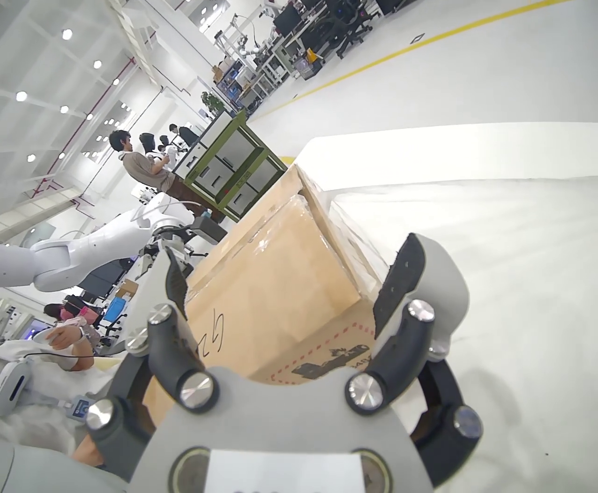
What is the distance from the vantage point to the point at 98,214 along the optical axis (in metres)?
4.920

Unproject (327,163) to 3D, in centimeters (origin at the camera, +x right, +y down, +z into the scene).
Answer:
(9.3, -19.4, 60.0)

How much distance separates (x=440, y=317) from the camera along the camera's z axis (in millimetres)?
74

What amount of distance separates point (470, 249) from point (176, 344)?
29.9cm

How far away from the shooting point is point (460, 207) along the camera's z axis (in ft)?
0.912

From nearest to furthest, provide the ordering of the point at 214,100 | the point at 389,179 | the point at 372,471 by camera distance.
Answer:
the point at 372,471 → the point at 389,179 → the point at 214,100

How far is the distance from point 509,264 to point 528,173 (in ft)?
0.392

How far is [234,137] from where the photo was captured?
1654 mm

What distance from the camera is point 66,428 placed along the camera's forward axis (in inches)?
24.00

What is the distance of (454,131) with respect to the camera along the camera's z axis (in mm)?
352

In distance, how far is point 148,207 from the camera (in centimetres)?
49.8

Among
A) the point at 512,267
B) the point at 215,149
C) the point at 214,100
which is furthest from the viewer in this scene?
the point at 214,100

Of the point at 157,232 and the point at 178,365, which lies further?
the point at 157,232

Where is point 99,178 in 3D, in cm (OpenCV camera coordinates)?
(-441.3, -128.6, 488.6)

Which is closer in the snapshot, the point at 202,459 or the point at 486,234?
the point at 202,459

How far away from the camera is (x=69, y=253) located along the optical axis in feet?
1.688

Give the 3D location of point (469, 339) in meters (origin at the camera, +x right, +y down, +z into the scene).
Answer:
(0.171, 0.101, 0.202)

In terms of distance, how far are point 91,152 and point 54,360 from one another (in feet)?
20.764

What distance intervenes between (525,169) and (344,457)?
1.165 feet

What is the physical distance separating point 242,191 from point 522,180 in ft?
5.797

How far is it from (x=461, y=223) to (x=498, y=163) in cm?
9.7

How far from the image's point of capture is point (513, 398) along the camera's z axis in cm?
16.0
